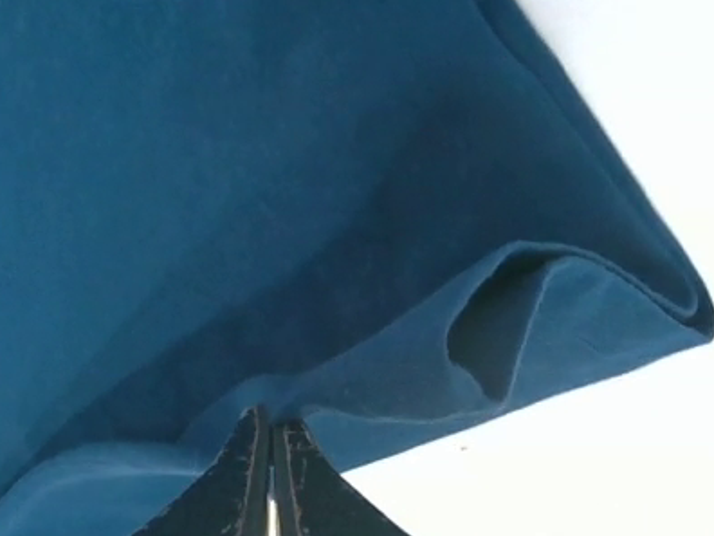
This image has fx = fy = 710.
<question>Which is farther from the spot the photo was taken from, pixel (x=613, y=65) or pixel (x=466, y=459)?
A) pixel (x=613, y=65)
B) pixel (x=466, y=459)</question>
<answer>B</answer>
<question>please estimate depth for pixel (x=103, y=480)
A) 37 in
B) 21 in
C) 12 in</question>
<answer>C</answer>
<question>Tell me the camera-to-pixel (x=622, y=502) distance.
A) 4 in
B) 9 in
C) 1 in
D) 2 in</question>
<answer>B</answer>
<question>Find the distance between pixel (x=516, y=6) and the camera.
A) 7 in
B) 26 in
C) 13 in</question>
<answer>A</answer>
